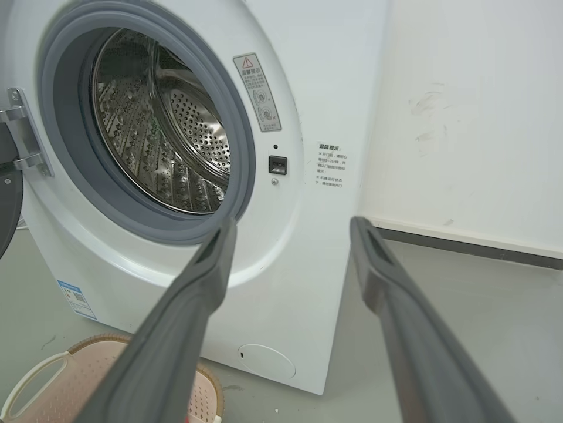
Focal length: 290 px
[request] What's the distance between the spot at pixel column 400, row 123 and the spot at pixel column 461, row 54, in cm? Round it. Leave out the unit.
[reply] 21
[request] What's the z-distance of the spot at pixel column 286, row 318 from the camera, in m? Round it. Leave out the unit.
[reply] 0.46
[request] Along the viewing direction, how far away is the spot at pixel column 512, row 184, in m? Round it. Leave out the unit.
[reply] 0.80
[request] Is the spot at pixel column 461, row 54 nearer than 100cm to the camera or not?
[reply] Yes
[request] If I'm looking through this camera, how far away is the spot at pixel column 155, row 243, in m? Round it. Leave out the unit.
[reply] 0.50
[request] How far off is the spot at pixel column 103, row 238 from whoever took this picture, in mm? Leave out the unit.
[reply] 531
